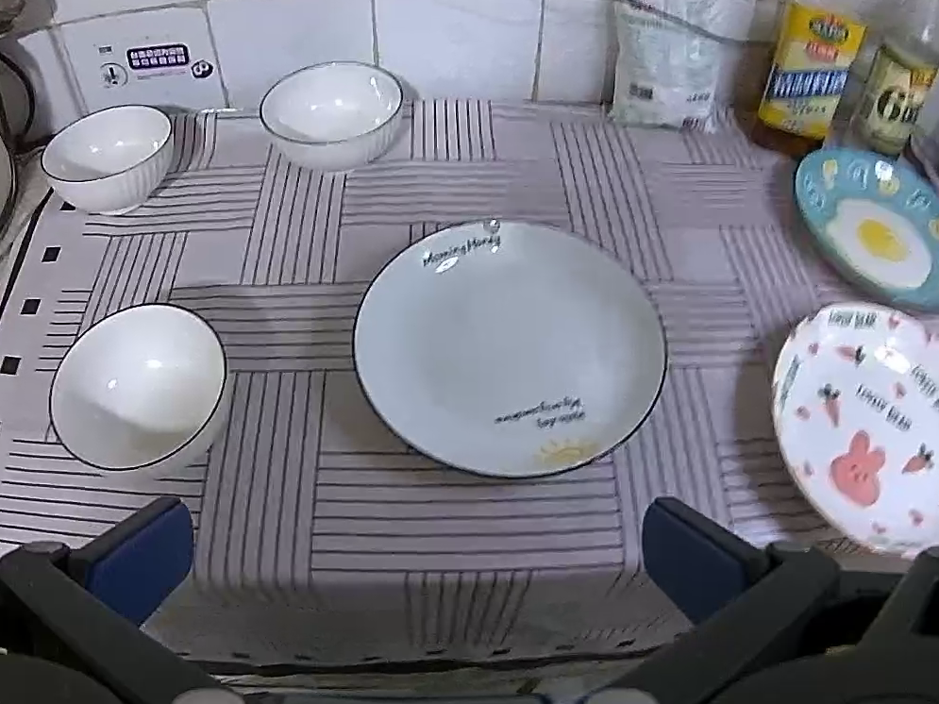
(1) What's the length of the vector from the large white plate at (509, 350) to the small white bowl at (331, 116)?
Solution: 270 millimeters
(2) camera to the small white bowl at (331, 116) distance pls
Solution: 592 millimeters
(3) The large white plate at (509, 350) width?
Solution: 203 millimeters
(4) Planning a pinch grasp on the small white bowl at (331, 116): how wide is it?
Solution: 116 millimeters
